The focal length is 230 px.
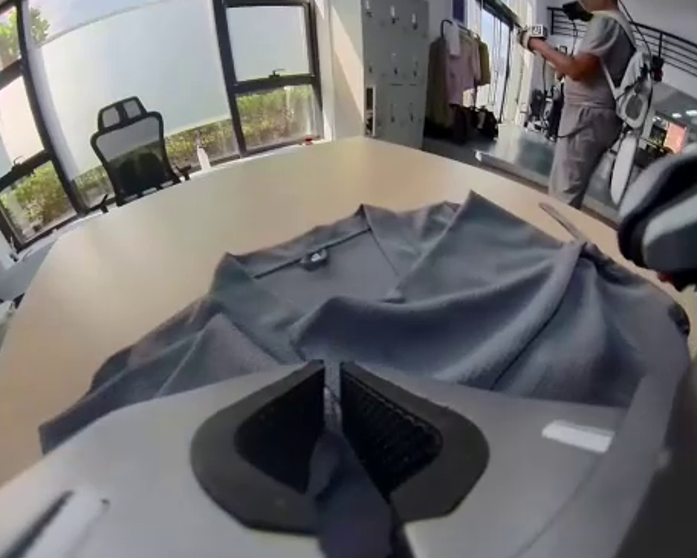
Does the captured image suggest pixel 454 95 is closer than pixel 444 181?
No

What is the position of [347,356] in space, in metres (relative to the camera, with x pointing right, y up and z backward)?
(0.000, -0.058, -0.171)

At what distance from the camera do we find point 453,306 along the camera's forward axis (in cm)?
18.6

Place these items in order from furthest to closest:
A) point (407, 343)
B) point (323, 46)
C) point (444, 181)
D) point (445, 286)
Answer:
point (323, 46), point (444, 181), point (445, 286), point (407, 343)

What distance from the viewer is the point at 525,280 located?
20.0 centimetres

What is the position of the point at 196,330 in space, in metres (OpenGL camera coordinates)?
(-0.138, -0.051, -0.186)

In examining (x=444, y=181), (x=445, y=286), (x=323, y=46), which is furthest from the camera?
(x=323, y=46)

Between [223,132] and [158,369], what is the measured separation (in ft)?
7.951

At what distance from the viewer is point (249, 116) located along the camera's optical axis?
1825 millimetres

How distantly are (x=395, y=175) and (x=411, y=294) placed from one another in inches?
13.29

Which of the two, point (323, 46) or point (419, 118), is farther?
point (419, 118)

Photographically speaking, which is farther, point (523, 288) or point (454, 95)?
point (454, 95)

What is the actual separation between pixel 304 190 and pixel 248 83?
2.192m

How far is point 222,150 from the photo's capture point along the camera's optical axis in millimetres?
1881

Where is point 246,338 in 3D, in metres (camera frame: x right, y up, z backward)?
(-0.085, -0.052, -0.184)

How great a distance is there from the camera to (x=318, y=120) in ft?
7.275

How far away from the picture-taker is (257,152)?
204.8 centimetres

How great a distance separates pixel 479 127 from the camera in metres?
2.905

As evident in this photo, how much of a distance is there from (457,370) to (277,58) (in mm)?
2713

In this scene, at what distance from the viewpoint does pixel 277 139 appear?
2148 millimetres

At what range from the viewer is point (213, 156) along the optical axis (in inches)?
73.37

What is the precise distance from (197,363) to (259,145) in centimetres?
253.2

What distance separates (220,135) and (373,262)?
7.833 feet
